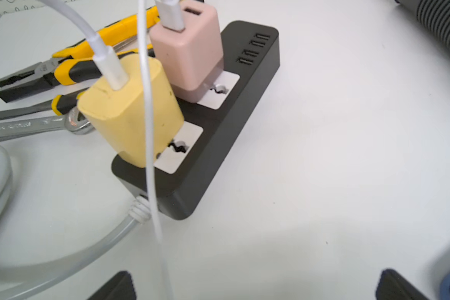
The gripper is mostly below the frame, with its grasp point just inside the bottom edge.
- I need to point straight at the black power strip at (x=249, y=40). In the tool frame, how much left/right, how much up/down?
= Left 5 millimetres, up 60 millimetres.
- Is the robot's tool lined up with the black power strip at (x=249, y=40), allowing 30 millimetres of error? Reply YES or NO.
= NO.
